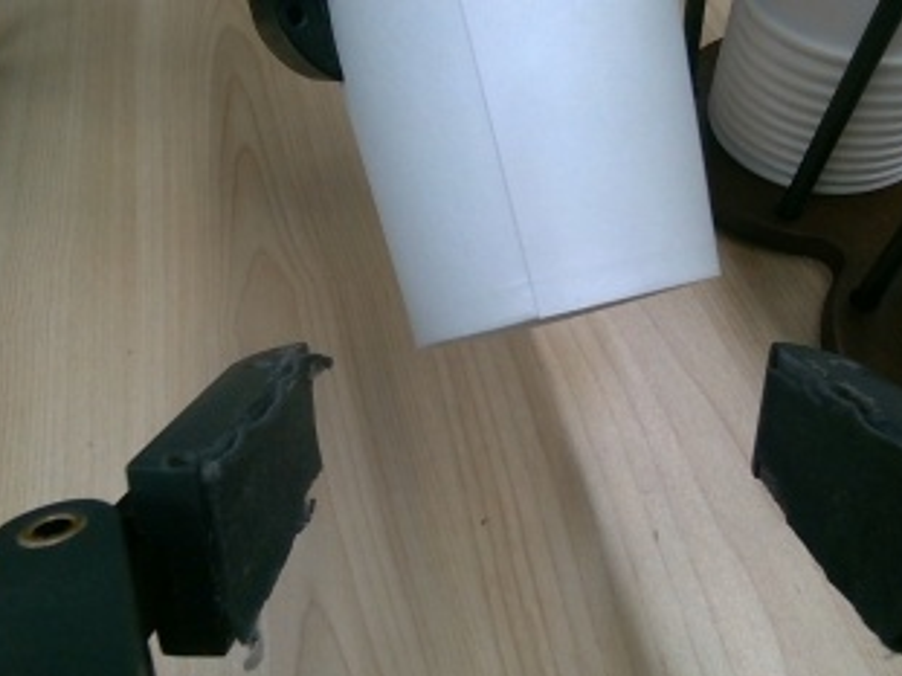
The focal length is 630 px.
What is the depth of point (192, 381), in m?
0.209
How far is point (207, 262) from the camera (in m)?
0.234
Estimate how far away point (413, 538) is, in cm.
17.6
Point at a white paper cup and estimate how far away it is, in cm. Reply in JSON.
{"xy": [523, 108], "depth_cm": 8.4}
